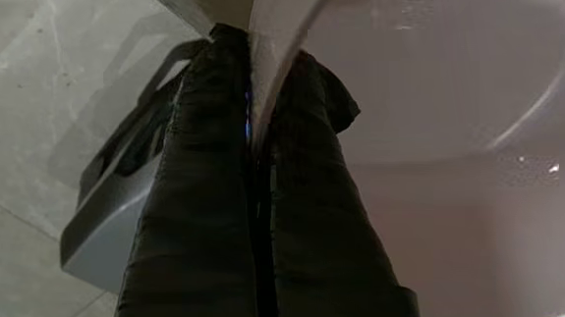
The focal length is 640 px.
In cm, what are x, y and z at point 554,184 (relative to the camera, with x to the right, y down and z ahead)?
(7.5, 0.7, 19.4)

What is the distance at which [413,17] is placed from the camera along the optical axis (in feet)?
0.550

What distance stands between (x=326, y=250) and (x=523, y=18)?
0.369 feet

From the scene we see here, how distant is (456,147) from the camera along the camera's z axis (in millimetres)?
195

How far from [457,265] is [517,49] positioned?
62mm

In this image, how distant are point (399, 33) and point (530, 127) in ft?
0.164

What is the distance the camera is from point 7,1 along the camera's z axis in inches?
5.98

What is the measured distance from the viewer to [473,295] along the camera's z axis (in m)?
0.188

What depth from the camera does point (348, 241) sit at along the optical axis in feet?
0.290

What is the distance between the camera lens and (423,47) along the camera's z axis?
0.173m

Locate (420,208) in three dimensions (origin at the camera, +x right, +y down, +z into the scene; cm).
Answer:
(3.9, 1.4, 19.7)

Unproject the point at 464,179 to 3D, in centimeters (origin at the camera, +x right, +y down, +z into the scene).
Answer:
(5.2, 0.5, 19.8)

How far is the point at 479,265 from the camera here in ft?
0.629

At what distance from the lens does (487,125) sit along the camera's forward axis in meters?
0.191

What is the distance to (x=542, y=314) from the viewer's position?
184mm
